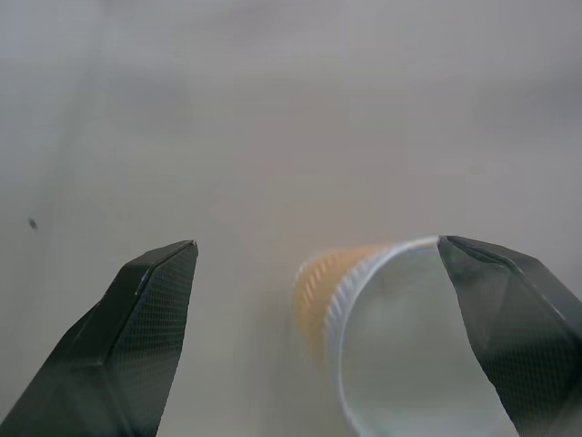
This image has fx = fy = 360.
Operator: please estimate depth for point 303,281
Use mm. Roughly is fine.
Robot: The camera is 168 mm from point 303,281.
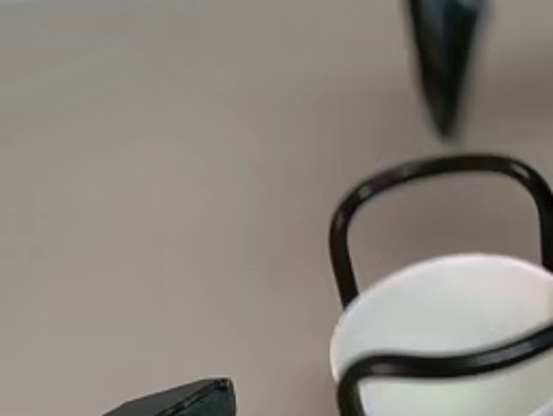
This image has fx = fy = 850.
Operator: please estimate depth for point 378,372
Use mm. Roughly is fine.
Robot: The camera is 185 mm from point 378,372.
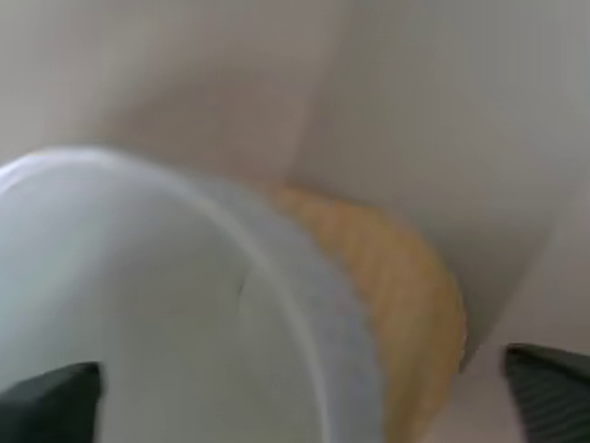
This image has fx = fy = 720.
Operator: please estimate depth for point 298,97
Use mm. Roughly is fine.
Robot: The camera is 162 mm from point 298,97.
